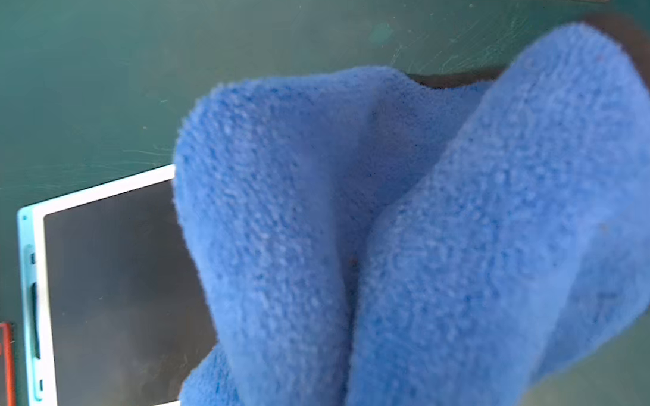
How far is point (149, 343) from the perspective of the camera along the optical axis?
1.089ft

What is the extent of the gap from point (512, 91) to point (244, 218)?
4.7 centimetres

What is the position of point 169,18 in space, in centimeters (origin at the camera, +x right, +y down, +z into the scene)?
(-14.4, -15.9, 39.8)

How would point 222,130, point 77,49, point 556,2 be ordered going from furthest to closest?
point 77,49, point 556,2, point 222,130

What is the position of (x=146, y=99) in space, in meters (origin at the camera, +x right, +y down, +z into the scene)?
(-0.162, -0.086, 0.385)

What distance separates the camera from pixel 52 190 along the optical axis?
0.384m

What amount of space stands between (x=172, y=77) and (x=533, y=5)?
12.42 inches

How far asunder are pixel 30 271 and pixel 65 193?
0.232 ft

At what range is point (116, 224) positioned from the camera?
0.363 m

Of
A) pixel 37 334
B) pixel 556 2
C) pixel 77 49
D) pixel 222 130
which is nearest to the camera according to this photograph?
pixel 222 130

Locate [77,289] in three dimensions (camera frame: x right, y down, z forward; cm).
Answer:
(-21.4, 7.2, 35.7)

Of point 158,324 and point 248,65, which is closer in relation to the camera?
point 158,324

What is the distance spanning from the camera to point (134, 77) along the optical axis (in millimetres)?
392

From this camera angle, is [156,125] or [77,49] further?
[77,49]

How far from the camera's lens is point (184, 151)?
0.070m

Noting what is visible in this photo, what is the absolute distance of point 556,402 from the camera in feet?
0.856

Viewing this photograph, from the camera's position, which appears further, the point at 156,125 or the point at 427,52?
the point at 156,125

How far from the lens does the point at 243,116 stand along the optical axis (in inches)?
2.77

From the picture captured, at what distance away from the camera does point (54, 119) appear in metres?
0.400

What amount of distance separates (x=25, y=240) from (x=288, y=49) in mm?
287

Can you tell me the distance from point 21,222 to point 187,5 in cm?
24.1

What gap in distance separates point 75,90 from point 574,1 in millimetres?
446

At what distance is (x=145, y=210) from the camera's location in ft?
1.181
